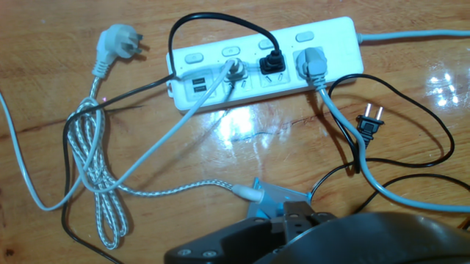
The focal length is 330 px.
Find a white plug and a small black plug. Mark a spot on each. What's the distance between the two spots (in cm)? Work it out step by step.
White plug: at (120, 39), depth ≈ 37.4 cm
Small black plug: at (369, 124), depth ≈ 37.7 cm
Gap in the image plane ≈ 29.7 cm
Depth gap = 37.7 - 37.4 = 0.3 cm
Straight-line distance = √(gap in the image plane² + depth gap²) = √(29.7² + 0.3²) = 29.7 cm
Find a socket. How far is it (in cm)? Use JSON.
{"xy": [328, 35], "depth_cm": 37.3}
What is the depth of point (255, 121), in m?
0.395
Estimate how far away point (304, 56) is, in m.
0.361
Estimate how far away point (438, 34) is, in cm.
39.6
